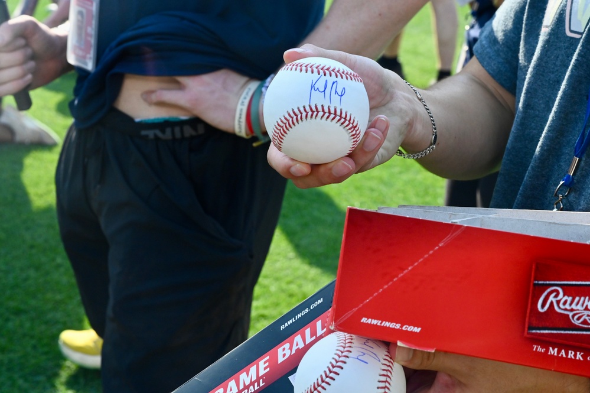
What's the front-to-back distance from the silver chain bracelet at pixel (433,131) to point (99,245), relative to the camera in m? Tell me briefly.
Depth difference is 0.185 m.
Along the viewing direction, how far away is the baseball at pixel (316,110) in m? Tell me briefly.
0.605 m.
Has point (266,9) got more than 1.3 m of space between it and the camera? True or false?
false
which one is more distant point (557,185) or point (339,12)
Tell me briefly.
Point (339,12) is the more distant one.
